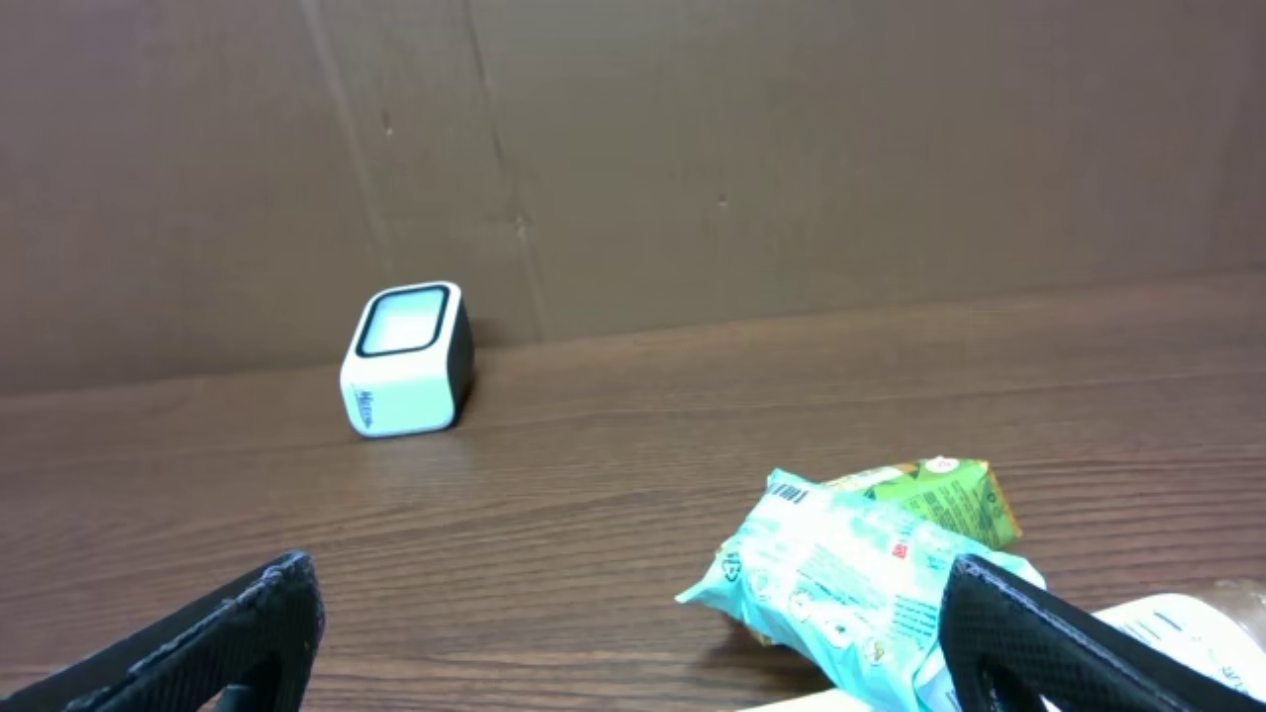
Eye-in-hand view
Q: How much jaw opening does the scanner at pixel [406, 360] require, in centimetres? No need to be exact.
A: 11 centimetres wide.
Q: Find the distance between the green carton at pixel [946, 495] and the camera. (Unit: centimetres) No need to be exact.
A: It's 29 centimetres away.
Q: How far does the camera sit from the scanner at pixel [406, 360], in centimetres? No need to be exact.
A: Approximately 51 centimetres.
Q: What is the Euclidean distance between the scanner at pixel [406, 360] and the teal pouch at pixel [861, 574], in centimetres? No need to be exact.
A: ~38 centimetres
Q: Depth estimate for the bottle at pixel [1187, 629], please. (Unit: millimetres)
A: Close to 221 millimetres.
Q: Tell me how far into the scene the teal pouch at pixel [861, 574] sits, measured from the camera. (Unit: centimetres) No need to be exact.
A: Somewhere near 25 centimetres.
